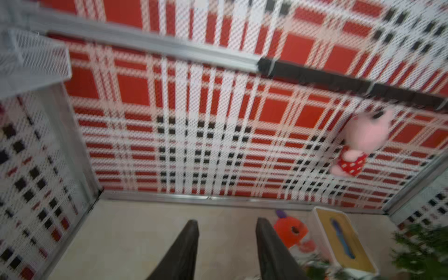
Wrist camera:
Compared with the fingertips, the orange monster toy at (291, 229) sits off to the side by 181 millimetres to the right.
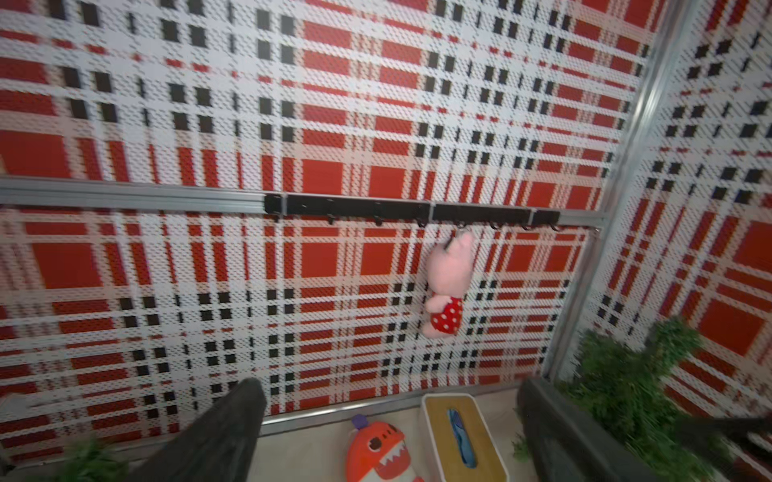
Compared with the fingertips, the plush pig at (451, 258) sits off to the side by 112 millimetres to the right.
